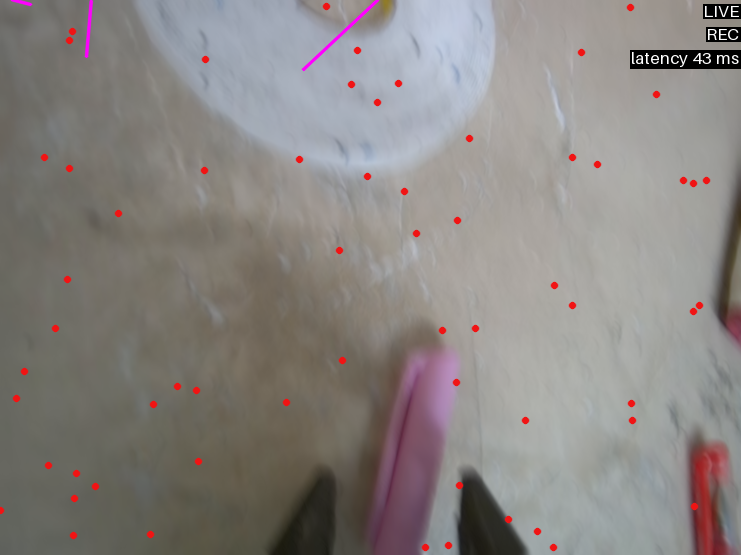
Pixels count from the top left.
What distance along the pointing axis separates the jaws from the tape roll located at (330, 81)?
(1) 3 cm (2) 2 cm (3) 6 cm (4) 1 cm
(3)
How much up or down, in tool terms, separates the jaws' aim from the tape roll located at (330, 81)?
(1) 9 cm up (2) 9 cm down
(1)
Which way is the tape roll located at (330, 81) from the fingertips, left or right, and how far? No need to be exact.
2 cm left
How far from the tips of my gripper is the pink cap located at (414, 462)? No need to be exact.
1 cm
